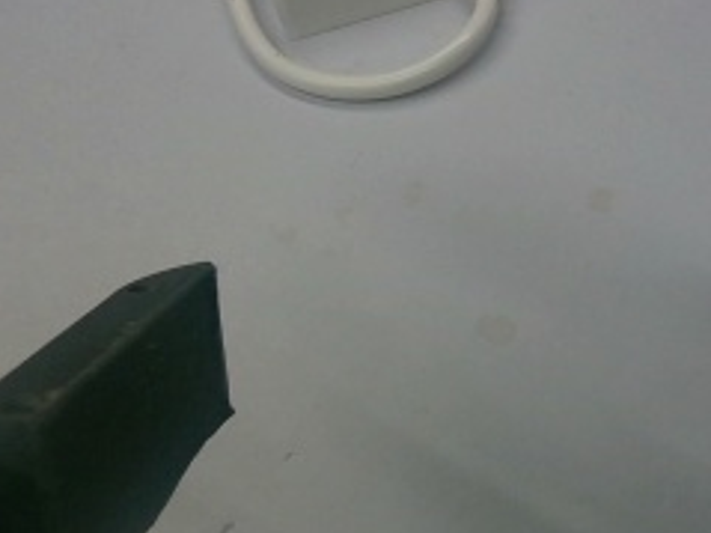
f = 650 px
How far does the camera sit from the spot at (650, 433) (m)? 0.121 meters
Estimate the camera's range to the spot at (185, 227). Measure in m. 0.183 meters
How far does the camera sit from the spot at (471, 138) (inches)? 6.8 inches
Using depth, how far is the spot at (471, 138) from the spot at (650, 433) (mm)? 89 millimeters
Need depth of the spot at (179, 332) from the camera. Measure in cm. 8.4 centimeters
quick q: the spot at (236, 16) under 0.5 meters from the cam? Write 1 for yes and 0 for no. 1
